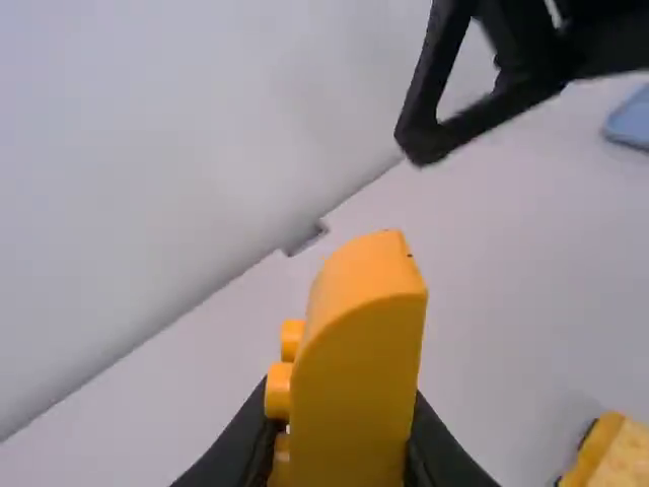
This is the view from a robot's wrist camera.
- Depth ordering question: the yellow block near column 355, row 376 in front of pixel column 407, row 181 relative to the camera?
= Yes
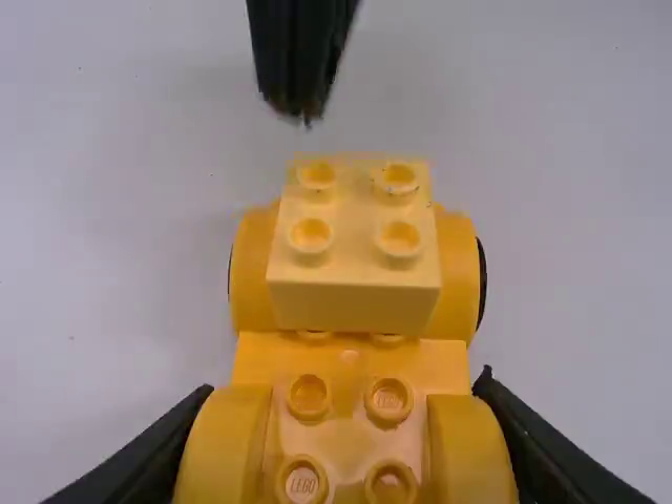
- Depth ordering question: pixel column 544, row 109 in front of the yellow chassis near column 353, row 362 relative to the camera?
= No
